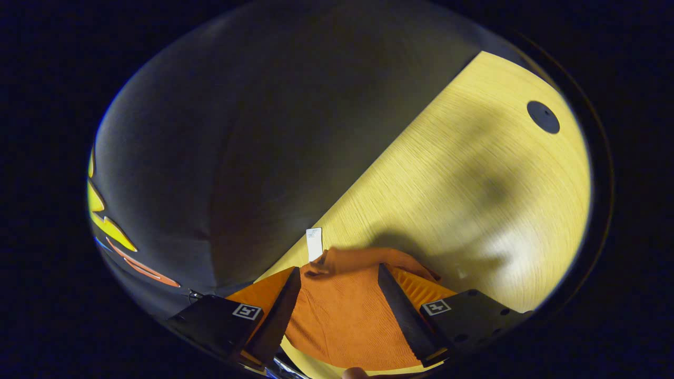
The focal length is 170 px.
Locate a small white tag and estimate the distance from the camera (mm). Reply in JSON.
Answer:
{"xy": [314, 243], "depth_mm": 315}

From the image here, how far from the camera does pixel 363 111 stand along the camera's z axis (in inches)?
6.33

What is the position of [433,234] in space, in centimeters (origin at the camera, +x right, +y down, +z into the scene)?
(10.9, 5.3, 16.6)

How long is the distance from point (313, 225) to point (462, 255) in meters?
0.272

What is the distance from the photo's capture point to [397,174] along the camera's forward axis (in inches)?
8.71

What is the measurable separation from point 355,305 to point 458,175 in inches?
9.35

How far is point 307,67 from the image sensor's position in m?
0.092

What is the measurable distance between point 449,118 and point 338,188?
20.7cm

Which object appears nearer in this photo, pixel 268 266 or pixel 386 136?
pixel 386 136

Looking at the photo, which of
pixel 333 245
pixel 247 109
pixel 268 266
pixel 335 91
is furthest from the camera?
pixel 268 266

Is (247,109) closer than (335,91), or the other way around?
(247,109)

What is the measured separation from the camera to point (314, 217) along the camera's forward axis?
30.6cm

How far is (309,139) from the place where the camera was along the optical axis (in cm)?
16.0

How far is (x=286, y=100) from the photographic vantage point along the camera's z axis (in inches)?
4.38

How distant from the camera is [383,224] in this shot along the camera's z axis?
0.726 feet

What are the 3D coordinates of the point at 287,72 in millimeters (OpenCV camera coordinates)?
(-37, -101, 89)

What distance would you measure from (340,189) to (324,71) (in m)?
0.199

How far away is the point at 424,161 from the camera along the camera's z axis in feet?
0.636
